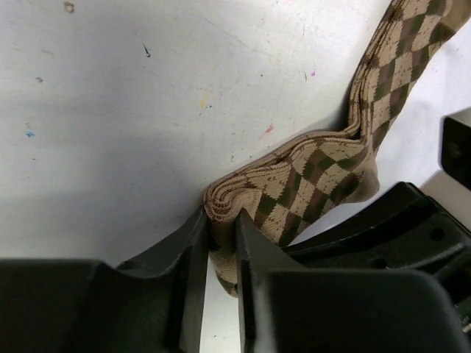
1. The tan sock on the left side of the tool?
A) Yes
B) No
B) No
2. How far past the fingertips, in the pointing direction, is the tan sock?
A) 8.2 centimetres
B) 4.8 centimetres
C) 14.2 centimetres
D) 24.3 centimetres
B) 4.8 centimetres
